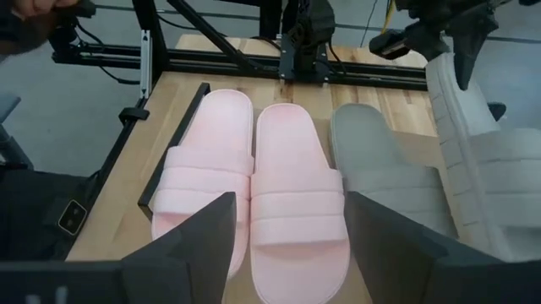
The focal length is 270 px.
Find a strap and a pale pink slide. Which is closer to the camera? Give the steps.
Strap: pixel (184, 156), depth ≈ 27.0 cm
Pale pink slide: pixel (299, 243), depth ≈ 24.2 cm
Compare the depths: 24.2 < 27.0
Answer: pale pink slide
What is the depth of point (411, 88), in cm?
69.1
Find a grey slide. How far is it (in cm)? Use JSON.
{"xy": [401, 184], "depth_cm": 27.9}
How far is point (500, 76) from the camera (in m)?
2.301
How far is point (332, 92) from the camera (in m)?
0.673
